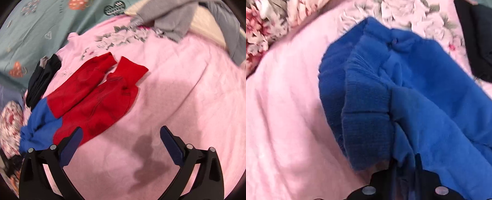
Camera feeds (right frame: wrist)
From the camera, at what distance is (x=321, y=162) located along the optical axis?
143 mm

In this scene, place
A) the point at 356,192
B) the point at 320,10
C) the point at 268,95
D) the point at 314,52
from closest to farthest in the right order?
the point at 356,192 → the point at 268,95 → the point at 314,52 → the point at 320,10

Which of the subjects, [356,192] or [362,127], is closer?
[356,192]

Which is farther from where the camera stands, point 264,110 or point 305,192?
point 264,110

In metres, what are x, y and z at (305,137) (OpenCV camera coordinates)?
(-0.062, 0.034, 0.151)

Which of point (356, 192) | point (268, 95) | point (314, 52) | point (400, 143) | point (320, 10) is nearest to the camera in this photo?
point (356, 192)

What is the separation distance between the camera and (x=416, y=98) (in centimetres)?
12.1

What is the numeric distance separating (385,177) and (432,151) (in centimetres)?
4.9

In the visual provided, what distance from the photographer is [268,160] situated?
130mm

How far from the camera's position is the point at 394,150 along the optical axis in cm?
10.8

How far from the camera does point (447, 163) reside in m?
0.116

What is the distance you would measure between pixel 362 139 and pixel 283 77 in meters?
0.125

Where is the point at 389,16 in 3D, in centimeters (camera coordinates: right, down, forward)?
(2.8, -14.2, 26.1)

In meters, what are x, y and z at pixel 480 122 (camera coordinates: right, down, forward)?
(0.108, 0.020, 0.136)

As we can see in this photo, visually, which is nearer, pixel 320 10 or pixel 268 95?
pixel 268 95

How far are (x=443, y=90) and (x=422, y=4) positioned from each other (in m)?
0.238

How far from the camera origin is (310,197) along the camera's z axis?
0.410 feet

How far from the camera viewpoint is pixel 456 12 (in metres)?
0.315

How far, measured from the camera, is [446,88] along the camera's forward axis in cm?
14.8

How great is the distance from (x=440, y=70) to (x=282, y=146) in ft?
0.551

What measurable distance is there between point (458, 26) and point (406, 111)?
28.3 centimetres

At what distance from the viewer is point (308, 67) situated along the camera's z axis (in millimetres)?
187

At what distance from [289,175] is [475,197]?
0.562 ft
